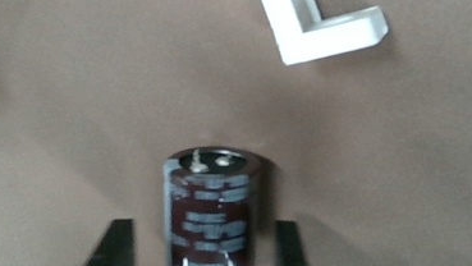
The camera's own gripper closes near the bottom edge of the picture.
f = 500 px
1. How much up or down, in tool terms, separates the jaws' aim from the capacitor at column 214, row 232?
0.7 inches up
